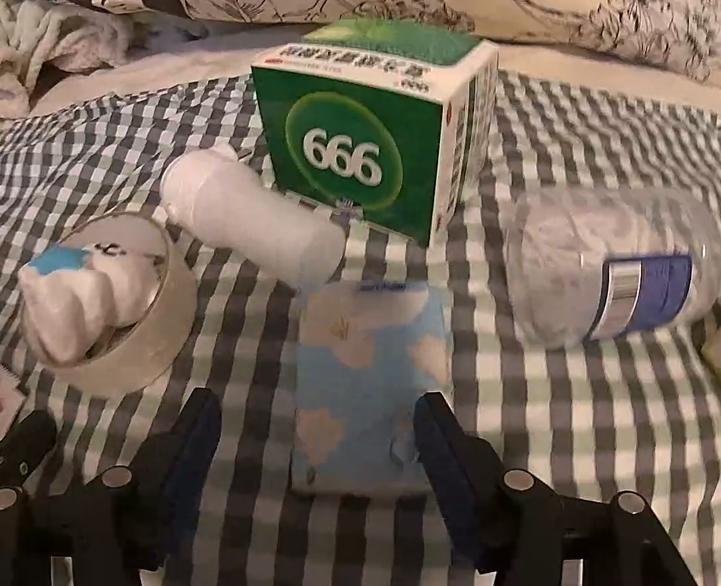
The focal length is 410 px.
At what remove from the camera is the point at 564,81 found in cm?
28.5

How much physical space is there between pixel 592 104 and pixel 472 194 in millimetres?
169

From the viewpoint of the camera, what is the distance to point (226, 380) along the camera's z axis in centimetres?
14.6

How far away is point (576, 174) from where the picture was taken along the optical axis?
20.8 centimetres

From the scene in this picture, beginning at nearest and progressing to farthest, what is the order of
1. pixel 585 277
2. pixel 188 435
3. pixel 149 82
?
pixel 188 435 < pixel 585 277 < pixel 149 82

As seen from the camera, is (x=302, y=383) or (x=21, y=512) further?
(x=302, y=383)

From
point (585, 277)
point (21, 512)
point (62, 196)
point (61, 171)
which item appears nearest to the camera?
point (21, 512)

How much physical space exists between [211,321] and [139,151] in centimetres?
16.0

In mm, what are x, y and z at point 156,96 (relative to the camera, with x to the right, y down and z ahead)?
(-160, -159, 273)

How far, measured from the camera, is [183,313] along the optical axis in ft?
0.509

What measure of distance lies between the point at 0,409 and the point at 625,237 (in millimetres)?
273

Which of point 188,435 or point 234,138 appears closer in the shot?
point 188,435

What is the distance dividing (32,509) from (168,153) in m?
0.227

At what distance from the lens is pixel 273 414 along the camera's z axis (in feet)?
0.454

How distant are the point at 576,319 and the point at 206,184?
158 millimetres

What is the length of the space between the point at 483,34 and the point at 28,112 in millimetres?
533

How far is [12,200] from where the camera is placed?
23.1cm

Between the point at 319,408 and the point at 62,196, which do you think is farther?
the point at 62,196

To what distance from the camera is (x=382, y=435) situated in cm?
11.9

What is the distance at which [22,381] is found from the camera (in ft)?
0.479

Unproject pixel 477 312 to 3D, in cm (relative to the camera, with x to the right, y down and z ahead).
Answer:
(4.7, 0.8, 16.0)

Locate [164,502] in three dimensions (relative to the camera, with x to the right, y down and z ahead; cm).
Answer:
(-3.7, 4.1, 6.6)

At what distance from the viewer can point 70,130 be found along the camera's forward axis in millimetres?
248
